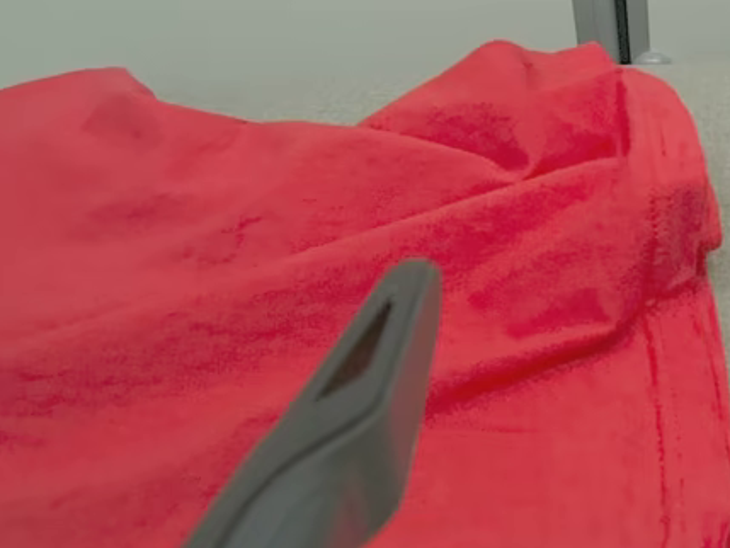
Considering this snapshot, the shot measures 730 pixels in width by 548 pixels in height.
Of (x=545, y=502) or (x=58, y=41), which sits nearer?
(x=545, y=502)

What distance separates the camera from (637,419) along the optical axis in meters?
0.208

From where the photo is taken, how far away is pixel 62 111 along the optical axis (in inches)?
16.61

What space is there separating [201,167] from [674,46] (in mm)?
474

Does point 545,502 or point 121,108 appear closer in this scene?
point 545,502

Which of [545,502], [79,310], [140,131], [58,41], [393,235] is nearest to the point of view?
[545,502]

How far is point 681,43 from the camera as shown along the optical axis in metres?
0.664

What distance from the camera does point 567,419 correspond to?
0.707 ft

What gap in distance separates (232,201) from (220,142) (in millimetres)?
46

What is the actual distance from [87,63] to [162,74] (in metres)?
0.083

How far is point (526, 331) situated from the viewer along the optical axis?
238mm

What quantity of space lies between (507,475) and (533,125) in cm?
12.5

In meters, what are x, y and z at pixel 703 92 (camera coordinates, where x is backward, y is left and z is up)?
(-0.360, -0.152, 0.084)

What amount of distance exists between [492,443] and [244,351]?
0.083 m

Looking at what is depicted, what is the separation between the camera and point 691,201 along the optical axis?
221 millimetres

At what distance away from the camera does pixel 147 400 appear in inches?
10.37

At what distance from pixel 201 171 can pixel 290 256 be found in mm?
92

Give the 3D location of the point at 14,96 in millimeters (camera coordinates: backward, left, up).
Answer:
(-476, 169, 89)

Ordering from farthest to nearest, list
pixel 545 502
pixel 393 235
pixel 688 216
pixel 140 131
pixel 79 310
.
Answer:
pixel 140 131, pixel 79 310, pixel 393 235, pixel 688 216, pixel 545 502

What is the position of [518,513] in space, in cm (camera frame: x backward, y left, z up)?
(-19.5, -3.5, -5.6)

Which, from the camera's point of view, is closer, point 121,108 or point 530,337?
point 530,337

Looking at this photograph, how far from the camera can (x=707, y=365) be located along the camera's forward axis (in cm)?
21.3

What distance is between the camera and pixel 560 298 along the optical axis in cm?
23.5
